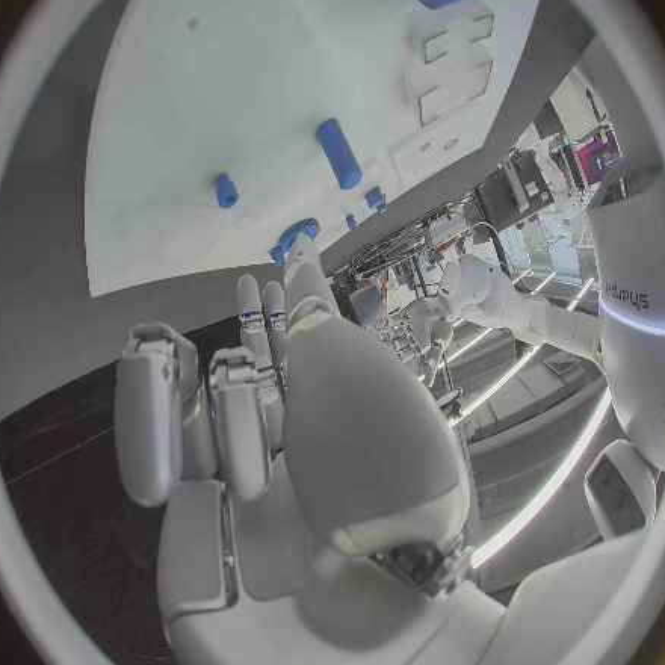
How far is pixel (256, 156) from me, looking through this camera? A rough figure will do. -> ~106 mm
Which sits further from the lens, pixel (163, 235) or pixel (230, 133)? -> pixel (163, 235)
Which lies at a shorter distance from the camera: pixel (206, 198) or pixel (310, 204)? -> pixel (206, 198)
Estimate depth: pixel (165, 238). A rough figure will do. -> ~125 mm
From where this photo was taken, how far away is pixel (194, 213)? A rough figure will do. -> ~121 mm
